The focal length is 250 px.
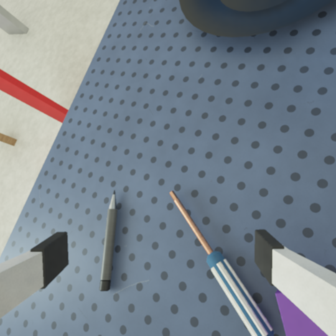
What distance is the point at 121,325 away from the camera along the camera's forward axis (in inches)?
9.17

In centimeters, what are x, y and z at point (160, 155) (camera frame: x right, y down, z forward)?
(-0.8, -1.3, 26.8)

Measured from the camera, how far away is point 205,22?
0.273 metres

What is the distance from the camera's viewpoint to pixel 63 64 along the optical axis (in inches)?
82.48

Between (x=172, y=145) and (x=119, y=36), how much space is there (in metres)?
0.205

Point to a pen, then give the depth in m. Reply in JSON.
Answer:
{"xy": [109, 246], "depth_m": 0.254}

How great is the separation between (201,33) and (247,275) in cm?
26.3

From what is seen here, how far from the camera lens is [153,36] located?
1.078 ft

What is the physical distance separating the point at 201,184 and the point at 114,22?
296 millimetres

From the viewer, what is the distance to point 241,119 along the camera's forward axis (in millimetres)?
236

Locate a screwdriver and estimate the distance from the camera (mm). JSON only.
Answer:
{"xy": [230, 282], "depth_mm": 185}

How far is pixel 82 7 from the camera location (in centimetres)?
222.4

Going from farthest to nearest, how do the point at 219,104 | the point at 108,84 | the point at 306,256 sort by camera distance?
the point at 108,84, the point at 219,104, the point at 306,256

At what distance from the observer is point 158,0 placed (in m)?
0.346

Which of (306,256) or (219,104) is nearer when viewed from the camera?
(306,256)

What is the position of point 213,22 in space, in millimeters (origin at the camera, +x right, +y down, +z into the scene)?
(50, -159, 270)

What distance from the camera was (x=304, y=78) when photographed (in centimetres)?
21.8

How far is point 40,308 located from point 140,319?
0.130 meters
